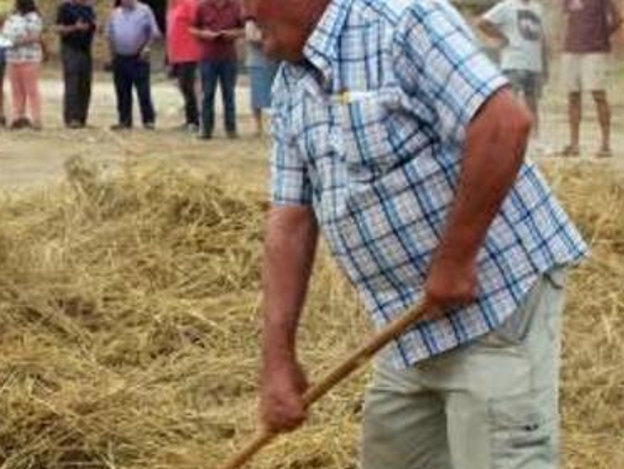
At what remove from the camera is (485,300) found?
2.73 m

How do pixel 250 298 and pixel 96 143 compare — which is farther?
pixel 96 143

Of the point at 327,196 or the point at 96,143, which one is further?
the point at 96,143

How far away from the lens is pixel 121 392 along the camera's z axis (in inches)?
181

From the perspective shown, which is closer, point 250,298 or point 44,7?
point 250,298

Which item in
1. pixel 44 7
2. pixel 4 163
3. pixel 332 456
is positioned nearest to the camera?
pixel 332 456

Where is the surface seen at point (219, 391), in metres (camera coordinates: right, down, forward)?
(-0.30, 0.52, 4.98)

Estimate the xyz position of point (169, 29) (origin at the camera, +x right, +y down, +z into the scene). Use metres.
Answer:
(-1.39, -2.00, 14.84)

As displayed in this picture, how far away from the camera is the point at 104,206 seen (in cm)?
712

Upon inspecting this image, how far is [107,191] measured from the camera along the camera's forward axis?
23.7 feet

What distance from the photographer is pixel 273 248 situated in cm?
297

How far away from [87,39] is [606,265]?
359 inches

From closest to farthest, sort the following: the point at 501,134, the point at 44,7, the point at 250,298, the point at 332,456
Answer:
1. the point at 501,134
2. the point at 332,456
3. the point at 250,298
4. the point at 44,7

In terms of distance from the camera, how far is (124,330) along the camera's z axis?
553 cm

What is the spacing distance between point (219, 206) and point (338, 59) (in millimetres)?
4416

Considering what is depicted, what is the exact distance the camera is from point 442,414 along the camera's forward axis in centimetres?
293

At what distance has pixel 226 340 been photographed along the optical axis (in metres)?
5.50

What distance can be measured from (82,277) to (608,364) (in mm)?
2111

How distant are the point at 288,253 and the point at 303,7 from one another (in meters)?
0.48

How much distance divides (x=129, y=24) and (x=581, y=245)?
1183 cm

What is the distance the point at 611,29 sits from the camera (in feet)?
38.2

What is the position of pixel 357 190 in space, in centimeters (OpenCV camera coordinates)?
(8, -8, 276)

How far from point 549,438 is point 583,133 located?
39.4 feet
